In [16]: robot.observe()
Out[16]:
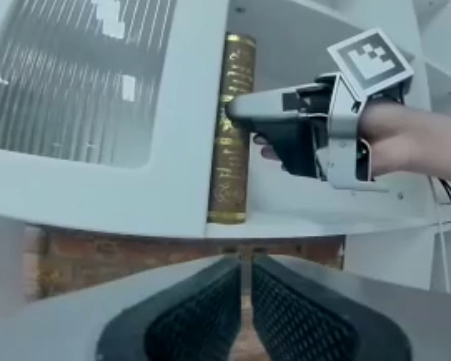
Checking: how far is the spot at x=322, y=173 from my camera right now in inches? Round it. It's roughly 11 inches from the lens.
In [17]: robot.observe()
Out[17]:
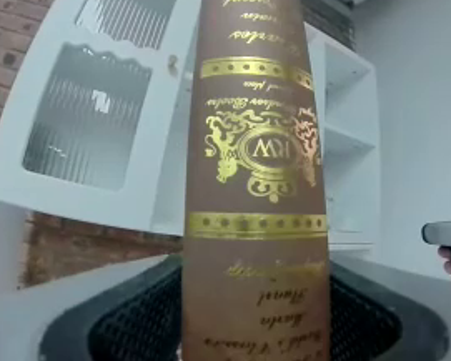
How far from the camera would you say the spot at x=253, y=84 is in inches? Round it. 3 inches.
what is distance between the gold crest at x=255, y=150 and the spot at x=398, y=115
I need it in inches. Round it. I get 50 inches.
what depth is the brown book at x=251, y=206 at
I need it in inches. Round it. The depth is 3 inches.
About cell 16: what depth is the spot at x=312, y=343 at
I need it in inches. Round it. Approximately 3 inches.
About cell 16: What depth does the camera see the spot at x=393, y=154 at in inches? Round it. 9 inches, roughly.
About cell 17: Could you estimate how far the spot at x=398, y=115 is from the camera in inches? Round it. Its depth is about 40 inches.
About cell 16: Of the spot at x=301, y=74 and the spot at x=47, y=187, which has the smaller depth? The spot at x=47, y=187 is in front.
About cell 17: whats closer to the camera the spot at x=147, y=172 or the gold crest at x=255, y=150 Going with the gold crest at x=255, y=150.
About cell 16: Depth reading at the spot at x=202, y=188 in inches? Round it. Its depth is about 9 inches.
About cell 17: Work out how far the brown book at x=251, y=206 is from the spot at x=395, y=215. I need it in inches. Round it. Straight line: 47 inches.
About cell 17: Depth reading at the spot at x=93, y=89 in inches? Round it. It's about 16 inches away.
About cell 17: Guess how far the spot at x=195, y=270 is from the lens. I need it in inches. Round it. Approximately 3 inches.
